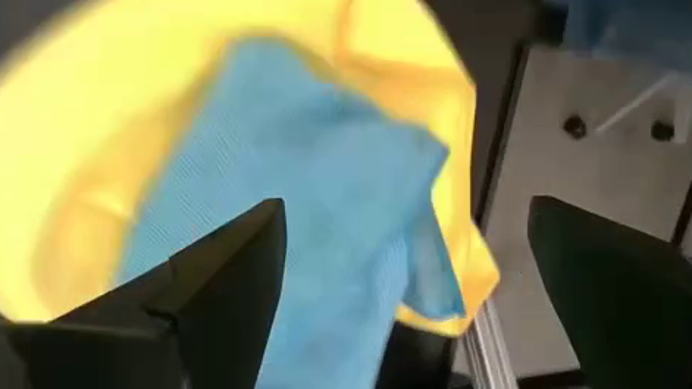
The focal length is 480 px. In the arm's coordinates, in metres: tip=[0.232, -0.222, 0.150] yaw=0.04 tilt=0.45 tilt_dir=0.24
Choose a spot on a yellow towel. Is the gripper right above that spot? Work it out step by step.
Yellow towel: pixel (107, 166)
Spot straight below the gripper: (274, 125)
Offset right in the picture: about -0.069 m
Offset up in the picture: about -0.017 m
Picture right, in the arm's axes = (cos(yaw), sin(yaw)) = (cos(0.04), sin(0.04)) = (0.999, 0.040)
Picture up, in the arm's axes = (-sin(yaw), cos(yaw)) = (-0.040, 0.999)
Move = offset right * picture right + offset up * picture up = -0.069 * (0.999, 0.040) + (-0.017) * (-0.040, 0.999) = (-0.068, -0.020) m
Target = tip + move = (0.232, -0.222) + (-0.068, -0.020) = (0.164, -0.242) m
Length of the move = sqrt((-0.068)^2 + (-0.020)^2) = 0.071 m
Lined up (within 0.02 m)? 0.071 >= 0.02, so no
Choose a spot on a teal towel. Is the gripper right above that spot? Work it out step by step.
Teal towel: pixel (313, 195)
Spot straight below the gripper: (274, 125)
Offset right in the picture: about 0.012 m
Offset up in the picture: about -0.029 m
Picture right, in the arm's axes = (cos(yaw), sin(yaw)) = (cos(0.04), sin(0.04)) = (0.999, 0.040)
Picture up, in the arm's axes = (-sin(yaw), cos(yaw)) = (-0.040, 0.999)
Move = offset right * picture right + offset up * picture up = 0.012 * (0.999, 0.040) + (-0.029) * (-0.040, 0.999) = (0.013, -0.028) m
Target = tip + move = (0.232, -0.222) + (0.013, -0.028) = (0.245, -0.250) m
Length of the move = sqrt(0.013^2 + (-0.028)^2) = 0.031 m
Lined up (within 0.02 m)? 0.031 >= 0.02, so no
